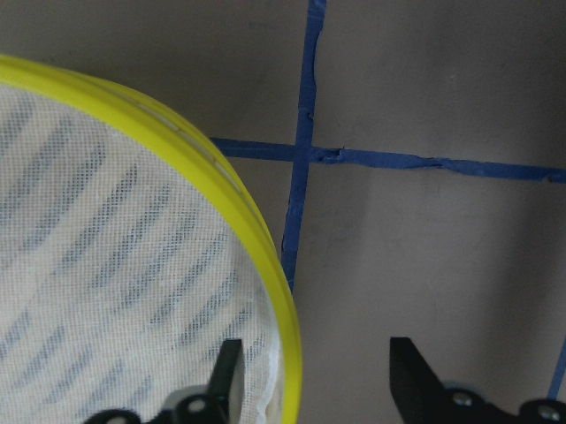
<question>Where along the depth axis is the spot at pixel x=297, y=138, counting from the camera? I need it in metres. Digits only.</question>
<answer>0.244</answer>
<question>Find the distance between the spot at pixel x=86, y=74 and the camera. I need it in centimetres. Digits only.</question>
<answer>21.5</answer>
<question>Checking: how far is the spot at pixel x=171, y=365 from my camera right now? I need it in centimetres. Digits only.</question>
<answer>18.3</answer>
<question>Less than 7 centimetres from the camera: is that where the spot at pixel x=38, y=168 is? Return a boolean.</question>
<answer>false</answer>
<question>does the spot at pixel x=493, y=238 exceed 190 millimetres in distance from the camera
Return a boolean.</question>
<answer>true</answer>
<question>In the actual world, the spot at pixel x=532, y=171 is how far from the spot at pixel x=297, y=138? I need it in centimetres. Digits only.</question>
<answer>16.5</answer>
